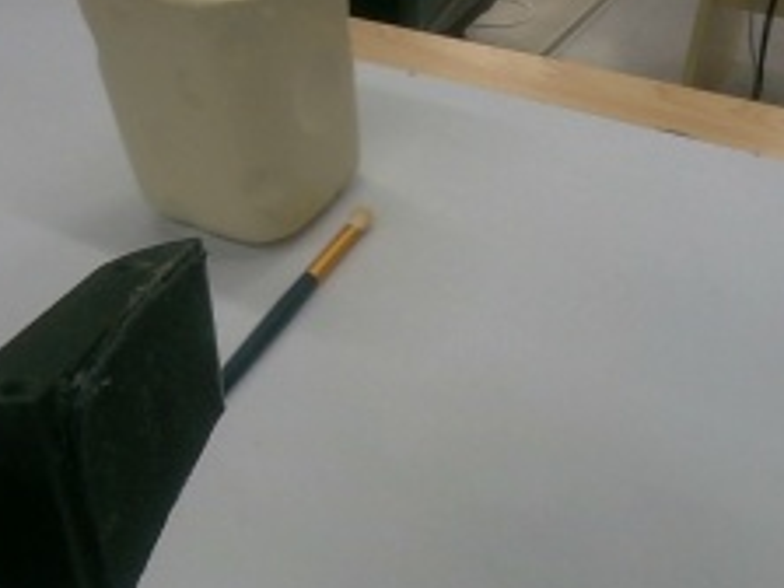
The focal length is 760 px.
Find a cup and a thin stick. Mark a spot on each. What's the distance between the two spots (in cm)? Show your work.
Cup: pixel (260, 85), depth ≈ 27.7 cm
Thin stick: pixel (358, 222), depth ≈ 33.3 cm
Difference in the image plane ≈ 5.2 cm
Depth difference = 33.3 − 27.7 = 5.6 cm
Distance = √(difference in the image plane² + depth difference²) = √(5.2² + 5.6²) = 7.6 cm
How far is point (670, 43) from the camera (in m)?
2.21
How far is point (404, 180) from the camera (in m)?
0.37
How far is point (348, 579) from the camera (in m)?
0.22
